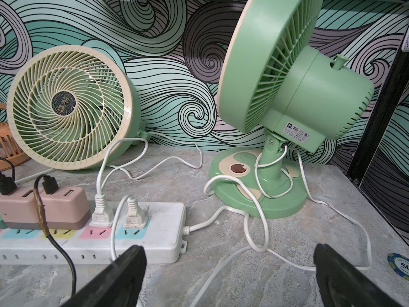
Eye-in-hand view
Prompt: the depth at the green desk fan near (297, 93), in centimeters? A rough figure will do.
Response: 24 centimeters

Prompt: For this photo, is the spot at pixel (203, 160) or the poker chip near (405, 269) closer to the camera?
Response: the poker chip near (405, 269)

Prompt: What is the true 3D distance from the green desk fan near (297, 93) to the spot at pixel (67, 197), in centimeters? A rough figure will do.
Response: 33 centimeters

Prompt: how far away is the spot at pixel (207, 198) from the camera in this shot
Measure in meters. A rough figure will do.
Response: 0.37 meters

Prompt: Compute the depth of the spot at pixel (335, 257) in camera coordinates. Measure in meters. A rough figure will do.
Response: 0.07 meters

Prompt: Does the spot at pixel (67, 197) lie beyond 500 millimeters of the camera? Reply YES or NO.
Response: NO

